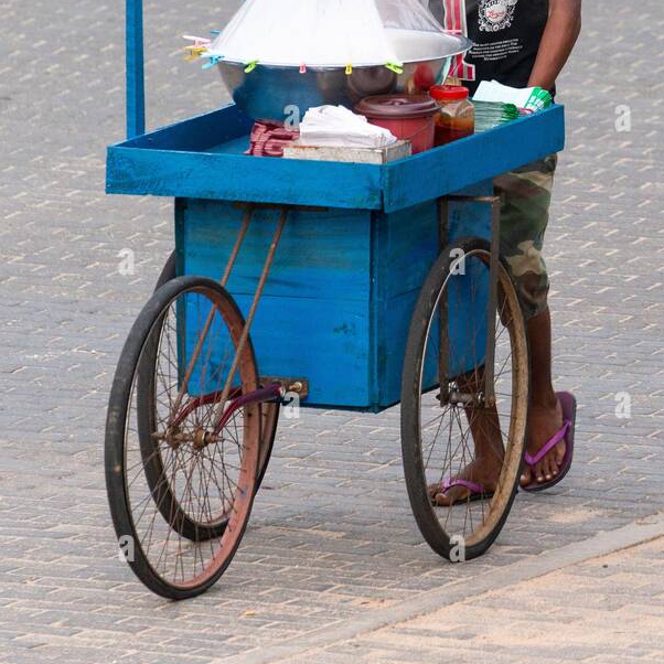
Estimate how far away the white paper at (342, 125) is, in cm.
1089.8
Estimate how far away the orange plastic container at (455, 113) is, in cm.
1144.5
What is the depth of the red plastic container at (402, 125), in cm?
1108.6
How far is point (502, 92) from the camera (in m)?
11.969
